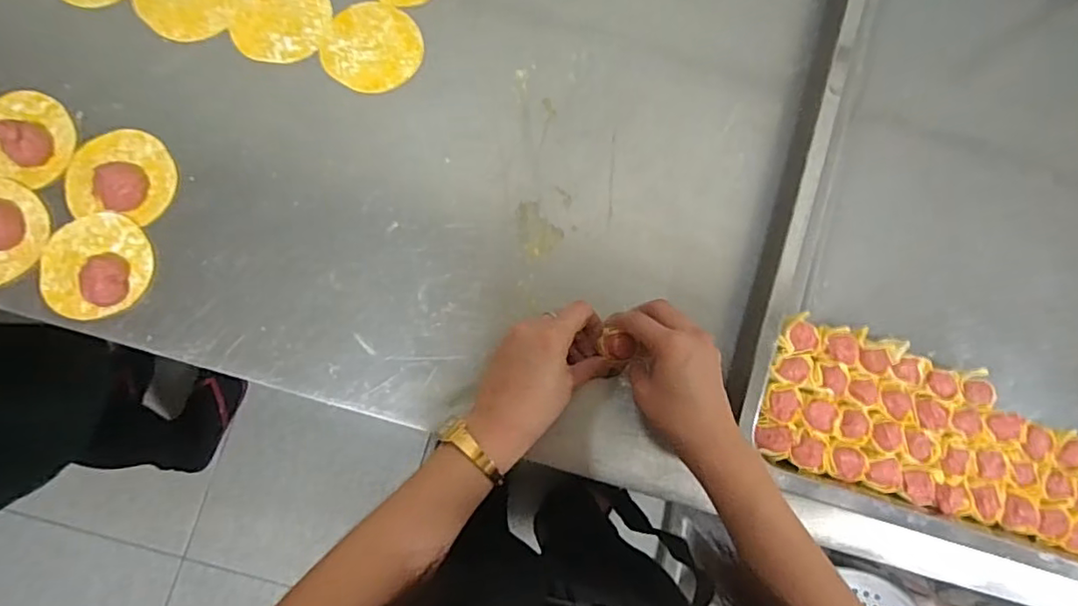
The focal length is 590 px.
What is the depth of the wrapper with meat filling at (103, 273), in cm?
46.5
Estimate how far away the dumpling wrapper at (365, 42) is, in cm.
51.6
